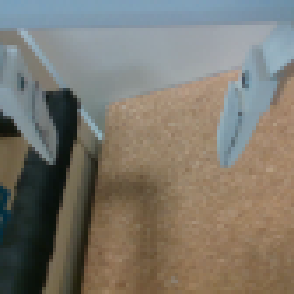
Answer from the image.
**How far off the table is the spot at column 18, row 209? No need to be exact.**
It's 6 inches up.

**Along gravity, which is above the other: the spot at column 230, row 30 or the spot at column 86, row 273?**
It's the spot at column 230, row 30.

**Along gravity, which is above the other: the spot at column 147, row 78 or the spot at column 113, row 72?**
The spot at column 113, row 72 is higher.

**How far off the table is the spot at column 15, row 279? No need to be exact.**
It's 6 inches up.

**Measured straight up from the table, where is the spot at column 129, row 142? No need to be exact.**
It's 0 inches up.

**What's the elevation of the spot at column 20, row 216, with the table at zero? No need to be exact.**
It's 6 inches up.

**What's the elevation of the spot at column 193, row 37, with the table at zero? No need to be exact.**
Its height is 2 inches.

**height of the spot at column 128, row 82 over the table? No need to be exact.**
Its height is 1 inch.

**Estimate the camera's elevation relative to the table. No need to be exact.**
The camera is at 12 inches.

